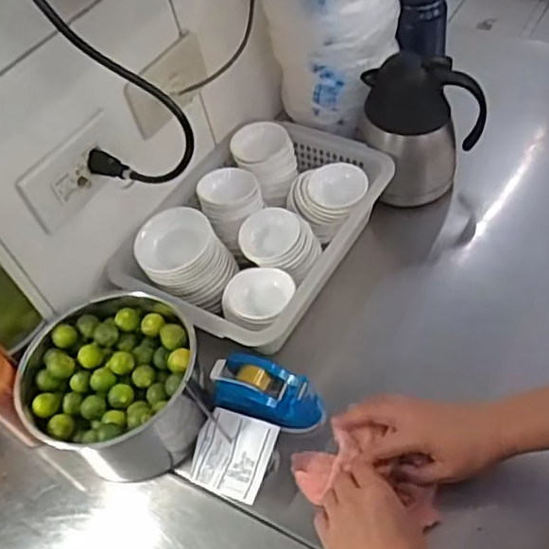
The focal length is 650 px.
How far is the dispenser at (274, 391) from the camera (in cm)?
69.2
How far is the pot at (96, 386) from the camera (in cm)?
69.5
